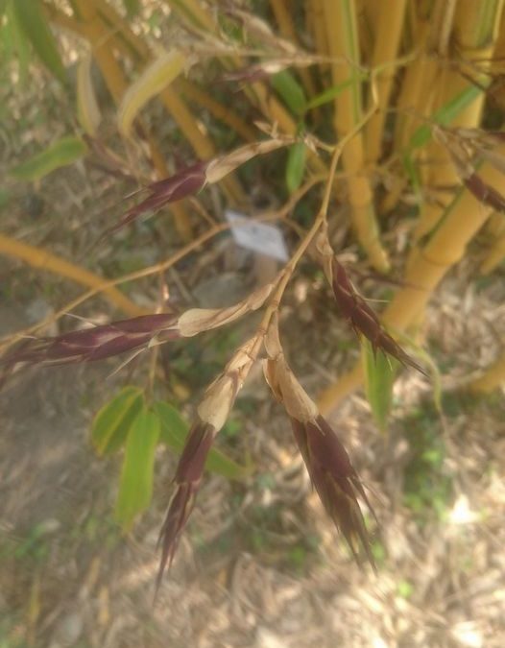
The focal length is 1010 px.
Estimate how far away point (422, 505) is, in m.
0.912
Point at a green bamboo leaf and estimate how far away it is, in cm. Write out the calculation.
Pixel: (137, 468)
Opposite edges: (126, 530), (148, 412)
Size in pixels = √((148 − 126)² + (530 − 412)²) = 120 px
Actual size ≈ 7.4 cm
Depth = focal length × actual size ÷ size in pixels = 1010 × 7.4 ÷ 120 = 62.3 cm
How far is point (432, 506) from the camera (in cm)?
91.0
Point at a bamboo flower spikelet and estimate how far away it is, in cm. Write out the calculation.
Pixel: (320, 450)
Opposite edges: (268, 333), (373, 567)
Size in pixels = √((373 − 268)² + (567 − 333)²) = 256 px
Actual size ≈ 10.2 cm
Depth = focal length × actual size ÷ size in pixels = 1010 × 10.2 ÷ 256 = 40.2 cm
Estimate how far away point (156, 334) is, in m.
0.422
